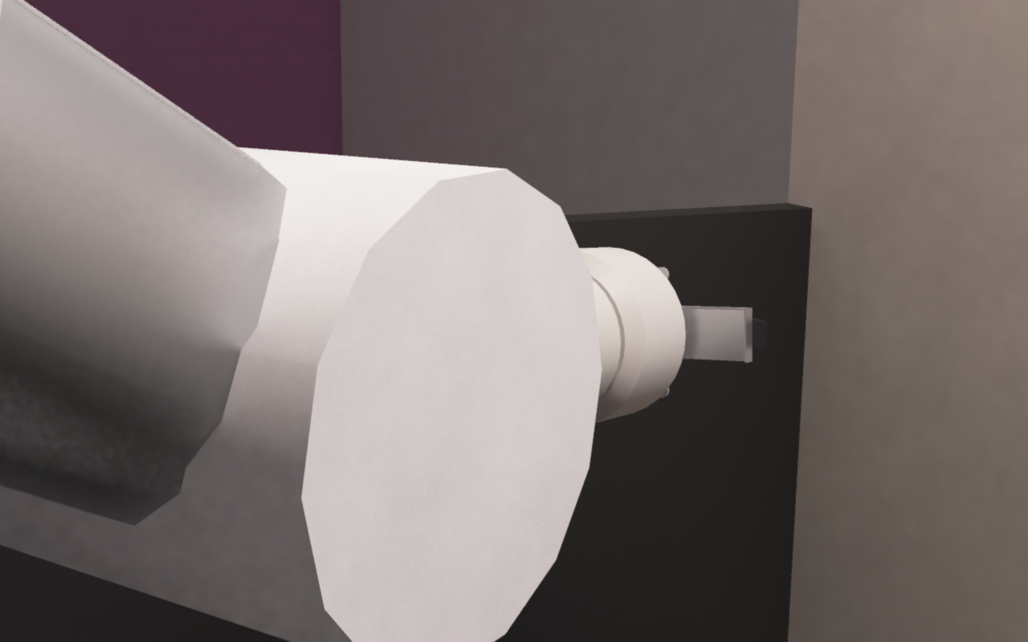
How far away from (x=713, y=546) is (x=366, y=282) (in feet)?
1.533

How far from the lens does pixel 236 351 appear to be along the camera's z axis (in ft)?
0.832

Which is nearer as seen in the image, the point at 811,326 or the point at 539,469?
the point at 539,469

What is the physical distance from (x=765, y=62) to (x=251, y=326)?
304.9 cm

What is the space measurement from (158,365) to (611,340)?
194 millimetres

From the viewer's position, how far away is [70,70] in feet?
0.746

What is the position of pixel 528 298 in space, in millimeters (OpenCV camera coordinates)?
(3, -5, 301)

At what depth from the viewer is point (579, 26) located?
3555 mm

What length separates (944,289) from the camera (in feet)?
1.938

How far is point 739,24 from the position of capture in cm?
321.3

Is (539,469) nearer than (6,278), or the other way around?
(6,278)

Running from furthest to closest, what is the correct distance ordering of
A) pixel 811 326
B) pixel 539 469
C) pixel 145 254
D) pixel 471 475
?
pixel 811 326 > pixel 539 469 > pixel 471 475 > pixel 145 254

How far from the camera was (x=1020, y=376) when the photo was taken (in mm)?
555

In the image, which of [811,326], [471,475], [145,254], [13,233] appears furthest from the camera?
[811,326]

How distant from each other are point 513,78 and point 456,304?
3.529 metres

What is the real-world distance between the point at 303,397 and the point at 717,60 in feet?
10.280

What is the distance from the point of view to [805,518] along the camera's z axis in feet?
2.285

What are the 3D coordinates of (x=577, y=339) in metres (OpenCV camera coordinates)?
(0.015, 0.004, 0.322)

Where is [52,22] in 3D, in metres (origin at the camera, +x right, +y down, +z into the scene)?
(-0.082, -0.053, 0.245)

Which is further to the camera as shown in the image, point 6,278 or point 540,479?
point 540,479

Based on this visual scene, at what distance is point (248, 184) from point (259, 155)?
4.8 cm

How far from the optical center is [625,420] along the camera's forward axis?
650mm

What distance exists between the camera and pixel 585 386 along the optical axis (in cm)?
32.8
